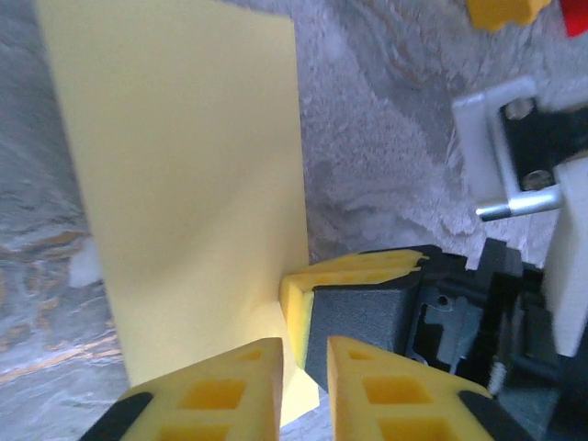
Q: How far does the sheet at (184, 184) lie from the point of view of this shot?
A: 13.4 cm
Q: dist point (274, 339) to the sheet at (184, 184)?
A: 7.4 cm
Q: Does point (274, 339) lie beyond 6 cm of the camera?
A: Yes
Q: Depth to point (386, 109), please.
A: 18.0 cm
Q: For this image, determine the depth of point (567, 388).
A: 9.8 cm
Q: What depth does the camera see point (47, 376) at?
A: 12.4 cm
